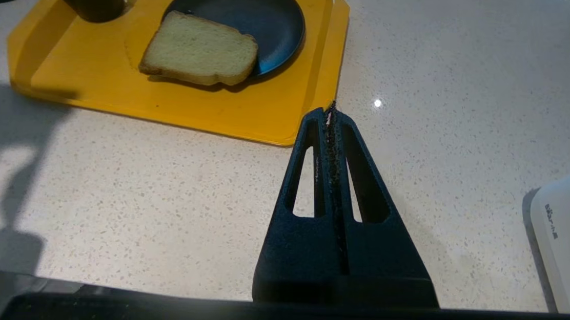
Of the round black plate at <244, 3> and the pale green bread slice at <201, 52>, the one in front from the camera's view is the pale green bread slice.
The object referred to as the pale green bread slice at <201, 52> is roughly 5.4 in long.
